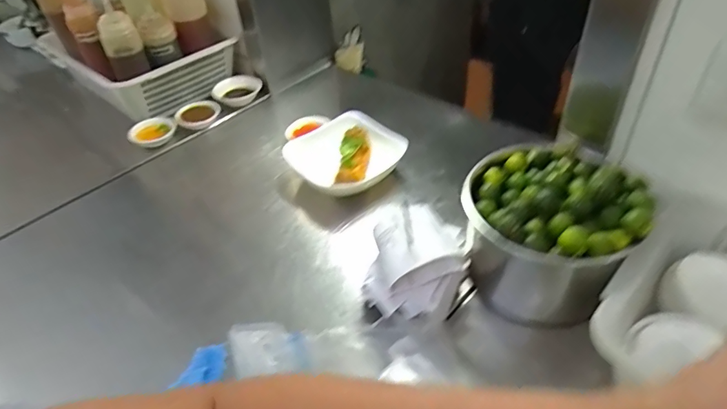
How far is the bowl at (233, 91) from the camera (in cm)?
91.7
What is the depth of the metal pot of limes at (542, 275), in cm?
50.4
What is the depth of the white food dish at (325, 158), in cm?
71.2
